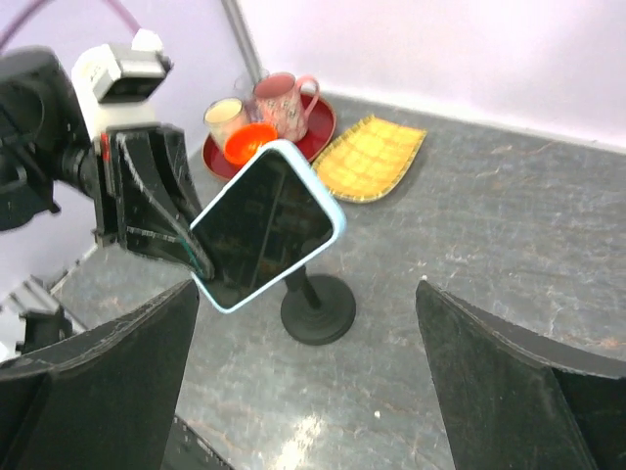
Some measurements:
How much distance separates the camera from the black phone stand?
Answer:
roughly 556 millimetres
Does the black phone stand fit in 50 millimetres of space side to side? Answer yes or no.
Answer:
no
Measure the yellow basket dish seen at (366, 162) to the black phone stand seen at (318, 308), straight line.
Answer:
roughly 310 millimetres
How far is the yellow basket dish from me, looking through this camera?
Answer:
roughly 722 millimetres
